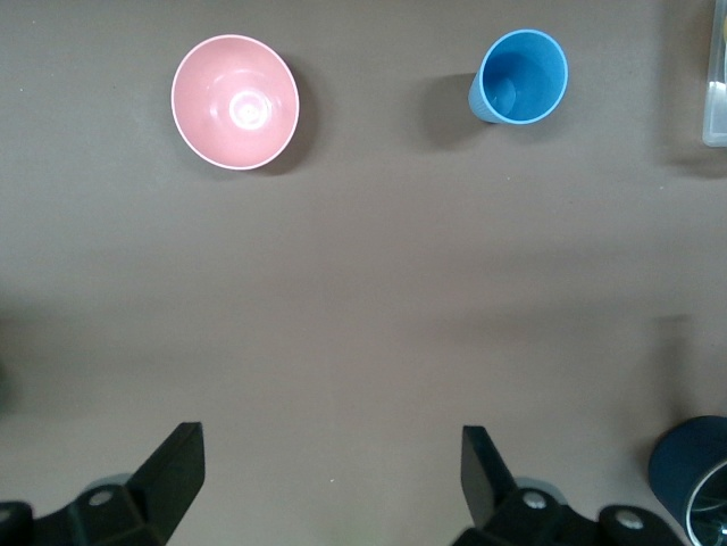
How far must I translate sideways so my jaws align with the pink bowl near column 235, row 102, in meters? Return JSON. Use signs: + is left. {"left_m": 0.136}
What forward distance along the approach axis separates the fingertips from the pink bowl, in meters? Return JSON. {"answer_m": 0.367}
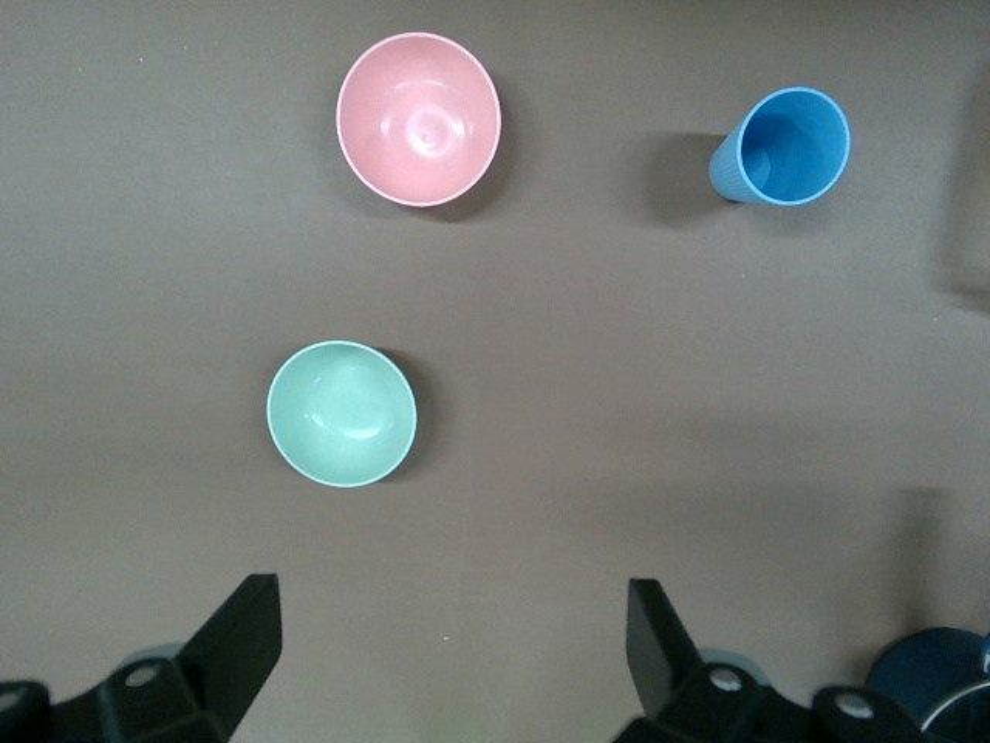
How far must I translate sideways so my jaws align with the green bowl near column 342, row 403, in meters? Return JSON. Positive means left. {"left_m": 0.137}
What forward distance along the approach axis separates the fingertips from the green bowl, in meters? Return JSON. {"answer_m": 0.420}
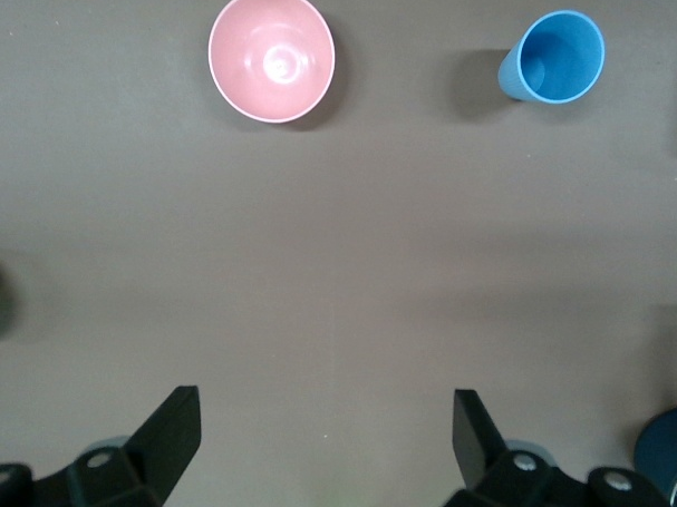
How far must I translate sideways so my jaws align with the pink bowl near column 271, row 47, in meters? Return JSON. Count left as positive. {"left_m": 0.087}
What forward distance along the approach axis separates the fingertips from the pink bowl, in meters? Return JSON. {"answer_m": 0.362}
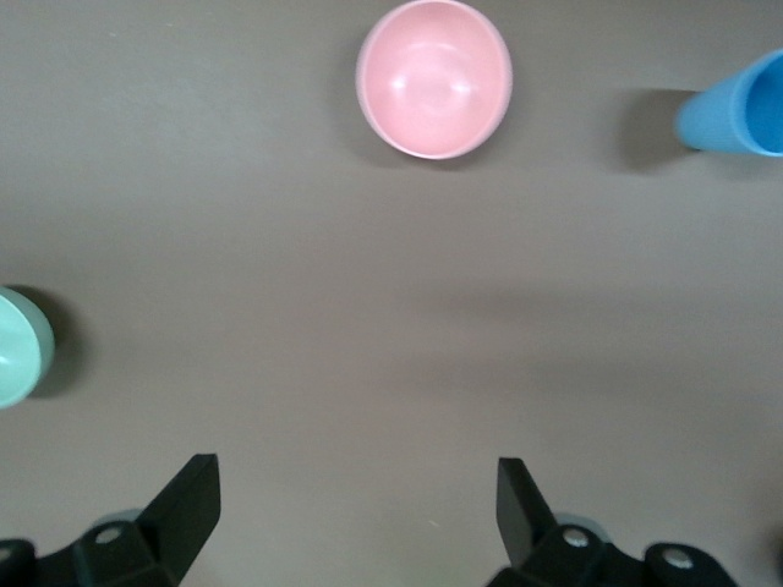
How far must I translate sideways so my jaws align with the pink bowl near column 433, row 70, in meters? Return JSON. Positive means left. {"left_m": -0.052}
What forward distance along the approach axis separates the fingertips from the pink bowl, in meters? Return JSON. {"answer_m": 0.328}
